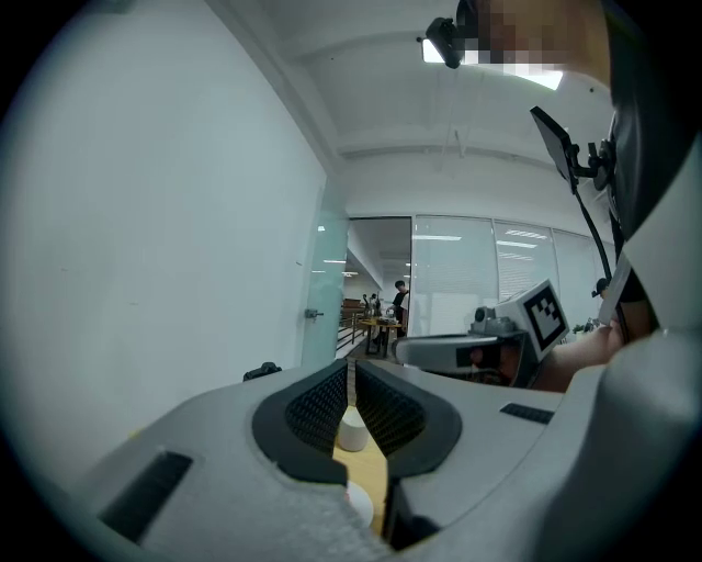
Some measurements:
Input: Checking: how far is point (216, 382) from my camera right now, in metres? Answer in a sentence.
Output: I'd say 0.63 m.
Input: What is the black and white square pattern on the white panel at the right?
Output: A printed visual marker
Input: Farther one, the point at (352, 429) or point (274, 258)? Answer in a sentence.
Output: Point (274, 258) sits farther back.
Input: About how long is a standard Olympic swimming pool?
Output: 50 metres
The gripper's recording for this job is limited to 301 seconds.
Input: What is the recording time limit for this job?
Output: 301 seconds
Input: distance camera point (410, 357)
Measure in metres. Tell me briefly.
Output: About 0.14 m from the camera.
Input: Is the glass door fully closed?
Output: No, the door is open.
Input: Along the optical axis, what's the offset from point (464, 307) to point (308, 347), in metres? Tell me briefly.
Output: Estimated -0.39 m.
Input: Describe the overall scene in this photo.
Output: A gripper with black textured fingers is held over a yellowish surface with white objects on it, in a room with white walls and glass partitions. An open door leads to another area where a person stands near a table. On the right, someone's arm is beside another device that has a black and white square marker.
